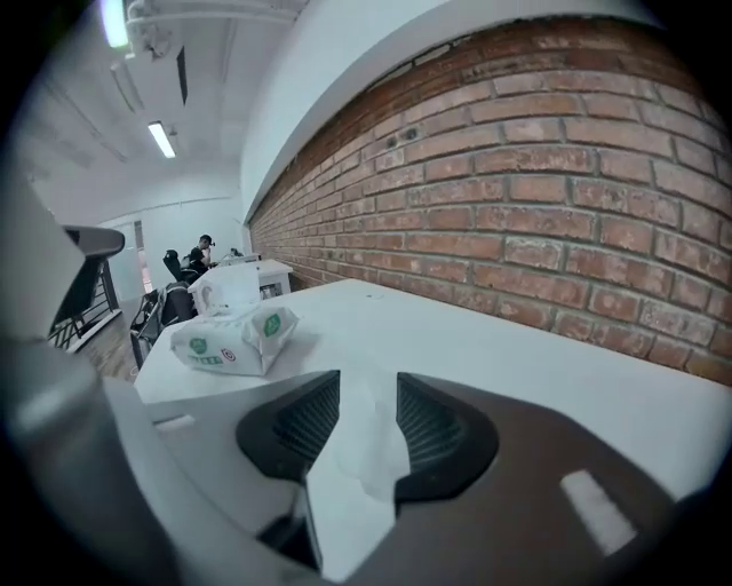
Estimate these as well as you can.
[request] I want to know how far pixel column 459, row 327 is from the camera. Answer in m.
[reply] Approximately 0.276 meters
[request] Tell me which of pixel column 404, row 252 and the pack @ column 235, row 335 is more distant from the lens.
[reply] Pixel column 404, row 252
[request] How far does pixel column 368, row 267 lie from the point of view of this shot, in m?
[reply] Approximately 0.567 meters
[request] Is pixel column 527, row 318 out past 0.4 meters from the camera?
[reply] No
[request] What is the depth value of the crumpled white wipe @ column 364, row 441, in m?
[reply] Approximately 0.115 meters
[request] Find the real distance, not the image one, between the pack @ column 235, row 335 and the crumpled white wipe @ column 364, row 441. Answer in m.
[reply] Approximately 0.172 meters
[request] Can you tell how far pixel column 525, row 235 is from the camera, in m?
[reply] Approximately 0.233 meters
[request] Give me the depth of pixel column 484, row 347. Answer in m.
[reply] Approximately 0.219 meters
